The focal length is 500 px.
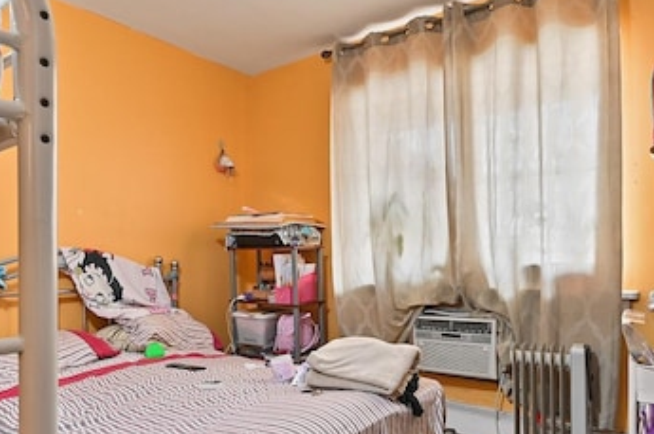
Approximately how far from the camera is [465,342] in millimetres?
2853

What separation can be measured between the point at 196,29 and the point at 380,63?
125cm

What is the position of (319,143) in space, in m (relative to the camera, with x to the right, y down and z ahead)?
(-0.06, -0.53, 3.75)

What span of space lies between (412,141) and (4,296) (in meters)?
2.50

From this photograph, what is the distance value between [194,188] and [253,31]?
3.87 feet

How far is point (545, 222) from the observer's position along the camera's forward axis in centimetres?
264

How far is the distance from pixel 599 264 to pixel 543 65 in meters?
1.08

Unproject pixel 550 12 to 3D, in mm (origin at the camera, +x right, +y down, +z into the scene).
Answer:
(1160, -1047, 2705)

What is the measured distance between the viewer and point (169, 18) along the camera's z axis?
3317 mm

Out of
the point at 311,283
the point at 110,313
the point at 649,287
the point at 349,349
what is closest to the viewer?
the point at 349,349

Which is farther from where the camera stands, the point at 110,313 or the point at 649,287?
the point at 110,313

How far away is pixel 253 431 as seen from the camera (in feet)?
4.95

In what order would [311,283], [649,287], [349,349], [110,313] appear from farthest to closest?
1. [311,283]
2. [110,313]
3. [649,287]
4. [349,349]

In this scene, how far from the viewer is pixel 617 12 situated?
254 centimetres

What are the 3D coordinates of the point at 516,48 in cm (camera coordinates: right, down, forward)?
(102, -89, 279)

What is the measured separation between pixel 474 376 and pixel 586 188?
1184 millimetres

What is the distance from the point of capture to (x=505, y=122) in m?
2.78

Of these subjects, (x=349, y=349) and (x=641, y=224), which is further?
(x=641, y=224)

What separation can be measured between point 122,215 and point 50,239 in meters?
2.83

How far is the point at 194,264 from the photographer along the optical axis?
3.74 meters

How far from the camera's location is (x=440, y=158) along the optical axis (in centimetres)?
303

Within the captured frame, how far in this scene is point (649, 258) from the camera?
2471 millimetres

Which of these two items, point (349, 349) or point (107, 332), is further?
point (107, 332)
